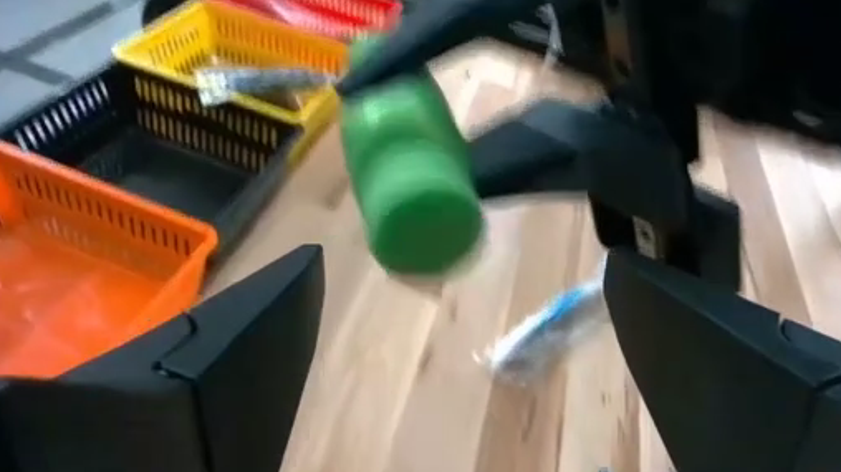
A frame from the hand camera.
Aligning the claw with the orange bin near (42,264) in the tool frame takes 23 centimetres left and 9 centimetres down.
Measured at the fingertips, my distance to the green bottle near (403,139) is 3 centimetres.
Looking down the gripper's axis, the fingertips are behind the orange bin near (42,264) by 18 centimetres.
